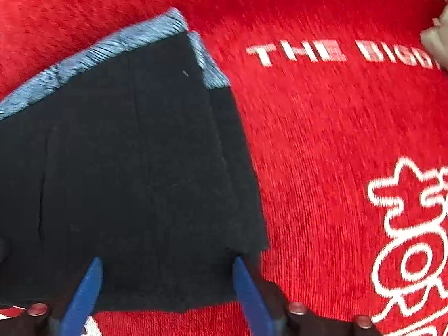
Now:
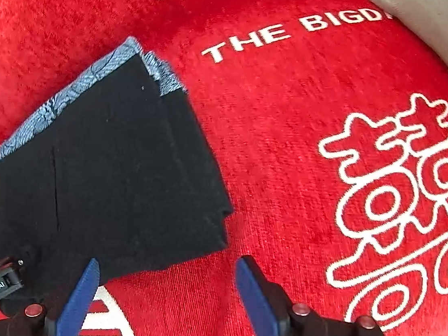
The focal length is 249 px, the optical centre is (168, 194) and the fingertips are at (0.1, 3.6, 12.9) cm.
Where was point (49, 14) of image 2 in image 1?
out of view
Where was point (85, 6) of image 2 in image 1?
out of view
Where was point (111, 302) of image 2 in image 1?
[91, 326]
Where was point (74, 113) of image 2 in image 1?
[86, 85]
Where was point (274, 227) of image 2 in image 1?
[309, 274]
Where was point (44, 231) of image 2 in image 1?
[21, 224]
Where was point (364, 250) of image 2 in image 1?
[391, 309]
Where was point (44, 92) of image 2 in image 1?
[51, 56]
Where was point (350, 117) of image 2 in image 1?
[400, 164]
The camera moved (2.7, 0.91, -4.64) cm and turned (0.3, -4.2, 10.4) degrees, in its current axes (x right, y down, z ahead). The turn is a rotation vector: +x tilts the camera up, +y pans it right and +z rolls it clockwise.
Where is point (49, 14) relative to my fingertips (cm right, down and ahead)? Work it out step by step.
Match in image 1: out of view, so can't triangulate
Depth by eye ≈ 17.9 cm
Right of the camera ≈ -12.0 cm
Down from the camera ≈ -18.1 cm
From the fingertips = (right, down, depth) - fingertips = (-12.0, -18.1, 17.9) - (0.1, 3.6, 12.9) = (-12.1, -21.7, 5.0) cm
Between the fingers? no
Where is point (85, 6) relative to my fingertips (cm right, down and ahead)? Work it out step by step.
Match in image 1: out of view, so can't triangulate
Depth by eye ≈ 18.5 cm
Right of the camera ≈ -8.3 cm
Down from the camera ≈ -18.8 cm
From the fingertips = (right, down, depth) - fingertips = (-8.3, -18.8, 18.5) - (0.1, 3.6, 12.9) = (-8.4, -22.4, 5.6) cm
Between the fingers? no
